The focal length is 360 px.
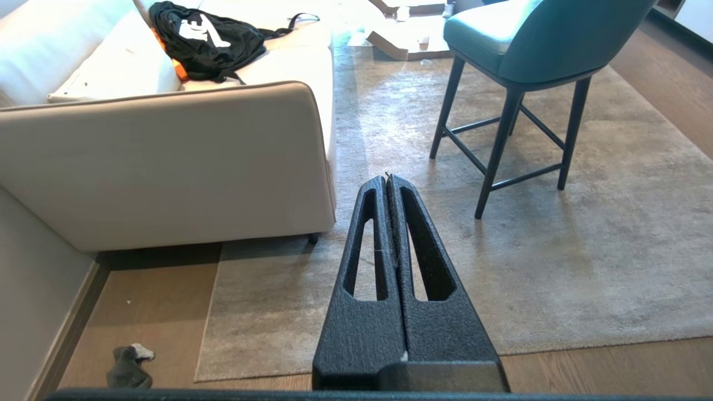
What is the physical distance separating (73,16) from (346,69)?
4.347 feet

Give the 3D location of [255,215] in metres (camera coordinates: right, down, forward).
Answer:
(-0.307, 0.034, 1.077)

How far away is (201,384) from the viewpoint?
1.011 meters

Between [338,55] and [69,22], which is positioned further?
[338,55]

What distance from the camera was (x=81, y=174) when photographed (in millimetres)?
909

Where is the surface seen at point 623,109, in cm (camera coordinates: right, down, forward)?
(127.8, -45.6, 170.8)

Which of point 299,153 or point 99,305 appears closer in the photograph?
point 299,153

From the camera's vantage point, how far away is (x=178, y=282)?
1.240 meters

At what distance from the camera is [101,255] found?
1.260m

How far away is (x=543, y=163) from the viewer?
1.498 meters

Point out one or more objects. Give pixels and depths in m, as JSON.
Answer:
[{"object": "cloth", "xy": [131, 365], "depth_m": 1.012}, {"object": "skirting strip", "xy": [67, 335], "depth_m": 1.091}]

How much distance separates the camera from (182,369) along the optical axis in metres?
1.049

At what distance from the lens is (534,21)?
0.835m

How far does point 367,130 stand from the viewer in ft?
5.614

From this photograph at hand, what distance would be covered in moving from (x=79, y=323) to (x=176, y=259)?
0.331 m

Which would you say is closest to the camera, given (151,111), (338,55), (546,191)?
(151,111)

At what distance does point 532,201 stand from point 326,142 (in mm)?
856

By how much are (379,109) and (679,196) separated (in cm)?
129.0
